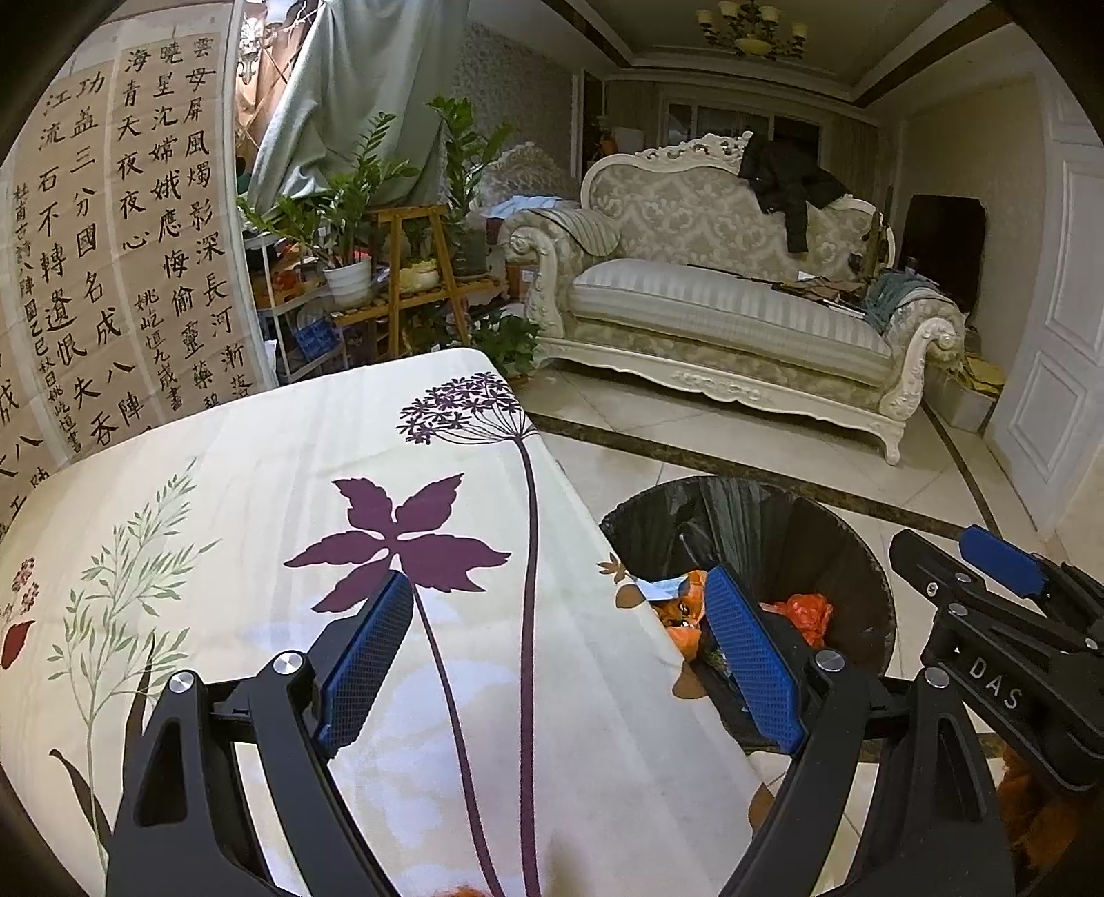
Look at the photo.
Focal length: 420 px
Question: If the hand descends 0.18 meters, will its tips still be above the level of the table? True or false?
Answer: false

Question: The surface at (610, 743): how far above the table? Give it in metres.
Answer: about 0.000 meters

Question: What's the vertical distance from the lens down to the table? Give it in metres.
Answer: about 0.182 meters

